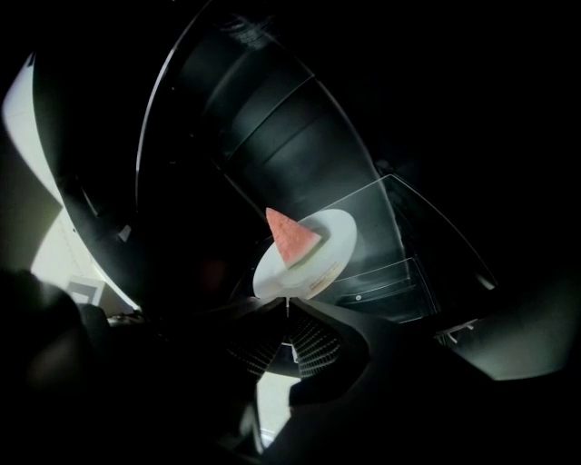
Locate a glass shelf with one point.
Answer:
(408,239)

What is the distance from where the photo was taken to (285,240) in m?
0.147

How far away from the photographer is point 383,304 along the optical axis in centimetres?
37.8
